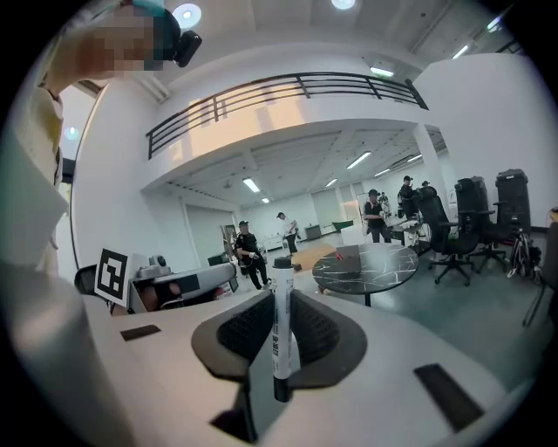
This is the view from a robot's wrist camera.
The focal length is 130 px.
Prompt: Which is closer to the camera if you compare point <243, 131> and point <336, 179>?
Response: point <243, 131>

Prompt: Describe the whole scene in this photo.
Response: A fisheye view shows a large white indoor space with a railed upper level and bright ceiling lights. Several people in dark caps are in the background, near a round dark table and a group of black office chairs. In the foreground, a gripper with dark jaws holds a marker upright.

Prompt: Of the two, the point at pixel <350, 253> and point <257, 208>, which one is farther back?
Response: point <257, 208>

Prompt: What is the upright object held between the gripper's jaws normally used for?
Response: Writing or drawing

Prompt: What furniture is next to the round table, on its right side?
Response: Black office chairs are next to the round table on its right.

